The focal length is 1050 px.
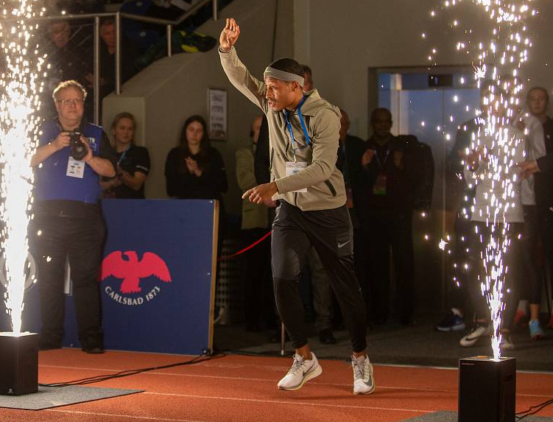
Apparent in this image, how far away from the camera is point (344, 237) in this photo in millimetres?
6435

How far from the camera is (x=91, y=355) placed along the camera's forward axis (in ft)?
27.5

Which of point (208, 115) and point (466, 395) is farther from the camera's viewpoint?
point (208, 115)

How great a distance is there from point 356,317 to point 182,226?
2.40 metres

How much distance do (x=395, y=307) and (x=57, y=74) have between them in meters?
4.37

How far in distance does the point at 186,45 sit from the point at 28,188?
3272 mm

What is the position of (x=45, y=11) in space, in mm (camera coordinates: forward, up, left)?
(11007, 2087, 2418)

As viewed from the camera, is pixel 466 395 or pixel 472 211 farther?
pixel 472 211

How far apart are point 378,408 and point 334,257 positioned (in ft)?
3.19

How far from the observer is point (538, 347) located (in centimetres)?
854

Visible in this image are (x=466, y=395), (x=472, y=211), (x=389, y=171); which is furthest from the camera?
(x=389, y=171)

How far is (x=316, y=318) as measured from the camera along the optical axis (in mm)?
9957

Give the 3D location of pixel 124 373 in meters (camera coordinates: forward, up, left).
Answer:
(7.38, -1.13, 1.07)

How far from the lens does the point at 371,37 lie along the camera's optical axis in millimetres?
11464

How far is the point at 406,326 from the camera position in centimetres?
1008

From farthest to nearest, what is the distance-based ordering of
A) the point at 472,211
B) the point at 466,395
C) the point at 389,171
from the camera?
the point at 389,171
the point at 472,211
the point at 466,395

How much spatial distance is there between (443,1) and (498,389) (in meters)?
6.83

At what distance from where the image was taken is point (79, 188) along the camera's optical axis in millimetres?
8404

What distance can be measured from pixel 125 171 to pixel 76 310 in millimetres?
1668

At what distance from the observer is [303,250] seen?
252 inches

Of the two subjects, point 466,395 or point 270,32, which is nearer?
point 466,395

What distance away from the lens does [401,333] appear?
9536 mm

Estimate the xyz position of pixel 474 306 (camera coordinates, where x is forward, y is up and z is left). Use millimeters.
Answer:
(8848, -804, -1663)
